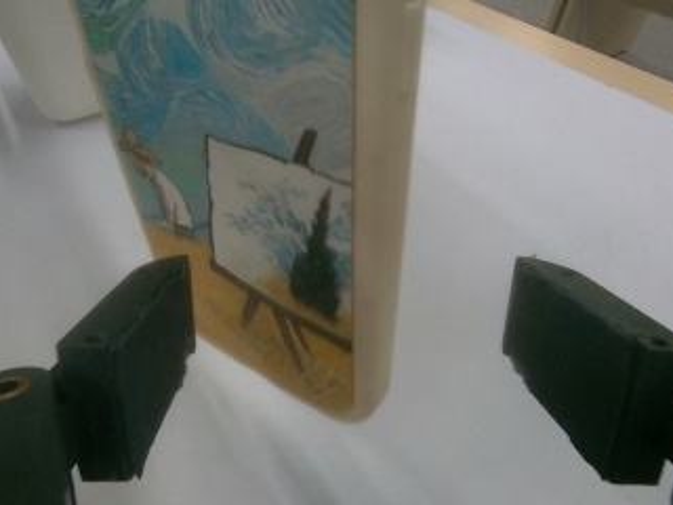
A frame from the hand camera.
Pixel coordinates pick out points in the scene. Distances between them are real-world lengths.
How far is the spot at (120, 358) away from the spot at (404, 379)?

About 0.144 m apart.

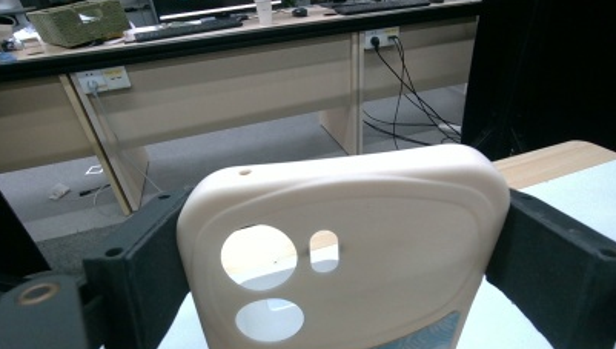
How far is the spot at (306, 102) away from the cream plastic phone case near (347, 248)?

About 1.634 m apart.

